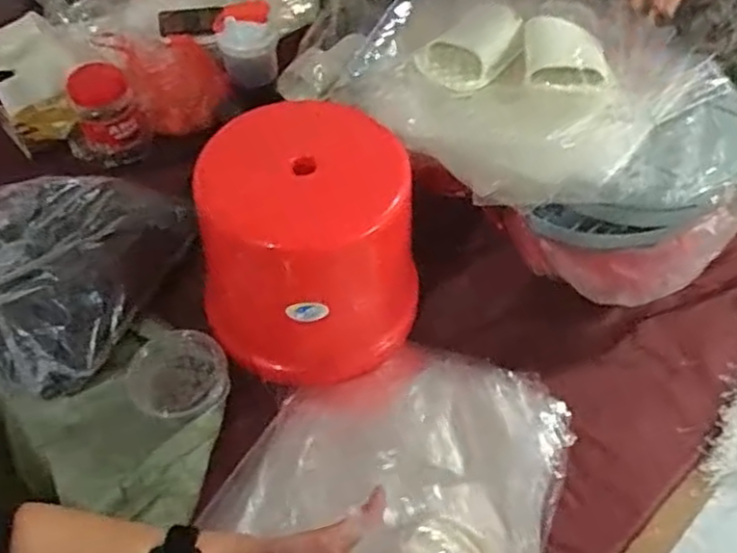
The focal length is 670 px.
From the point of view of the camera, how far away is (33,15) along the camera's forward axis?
1.187 m

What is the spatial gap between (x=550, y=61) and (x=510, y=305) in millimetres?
328

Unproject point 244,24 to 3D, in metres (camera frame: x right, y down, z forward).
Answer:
(-0.188, -0.381, 1.015)

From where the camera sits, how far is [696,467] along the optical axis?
792 mm

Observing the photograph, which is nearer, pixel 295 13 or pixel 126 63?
pixel 126 63

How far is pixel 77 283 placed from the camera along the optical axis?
787mm

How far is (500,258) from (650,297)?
0.689ft

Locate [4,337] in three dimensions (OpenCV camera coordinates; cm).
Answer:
(-41.6, 7.0, 76.6)

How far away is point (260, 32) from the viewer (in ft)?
3.381

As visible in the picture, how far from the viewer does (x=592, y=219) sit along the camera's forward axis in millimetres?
804

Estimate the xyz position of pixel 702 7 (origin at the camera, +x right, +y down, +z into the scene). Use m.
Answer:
(0.522, -0.420, 1.046)

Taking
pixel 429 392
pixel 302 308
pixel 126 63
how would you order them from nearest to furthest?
pixel 302 308 → pixel 429 392 → pixel 126 63

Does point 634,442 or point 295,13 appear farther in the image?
point 295,13

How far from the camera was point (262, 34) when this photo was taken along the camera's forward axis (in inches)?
40.73

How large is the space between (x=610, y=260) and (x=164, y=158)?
64.9 cm

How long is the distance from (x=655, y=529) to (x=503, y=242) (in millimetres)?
425

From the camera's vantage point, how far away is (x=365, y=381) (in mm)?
849

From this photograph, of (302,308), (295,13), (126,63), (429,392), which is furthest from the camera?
(295,13)

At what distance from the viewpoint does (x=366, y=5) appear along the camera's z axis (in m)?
1.231

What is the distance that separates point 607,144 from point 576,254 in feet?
0.577

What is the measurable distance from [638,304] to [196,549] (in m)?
0.660

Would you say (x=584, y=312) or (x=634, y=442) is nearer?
(x=634, y=442)

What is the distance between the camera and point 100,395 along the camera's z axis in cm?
80.7
